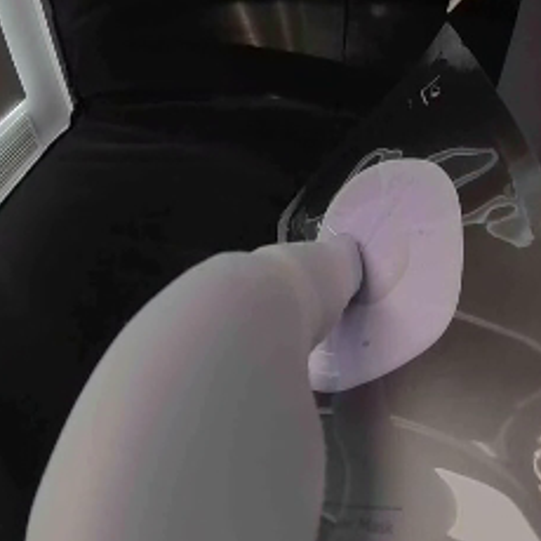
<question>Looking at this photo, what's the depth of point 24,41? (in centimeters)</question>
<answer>roughly 98.7 cm</answer>
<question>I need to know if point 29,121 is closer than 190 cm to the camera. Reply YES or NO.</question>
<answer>YES</answer>
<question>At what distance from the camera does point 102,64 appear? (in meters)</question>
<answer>roughly 1.177 m</answer>
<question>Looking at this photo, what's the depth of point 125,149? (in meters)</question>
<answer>roughly 1.151 m</answer>
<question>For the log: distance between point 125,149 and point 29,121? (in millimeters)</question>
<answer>roughly 515 mm</answer>
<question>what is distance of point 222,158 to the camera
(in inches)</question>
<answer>roughly 41.5 in</answer>
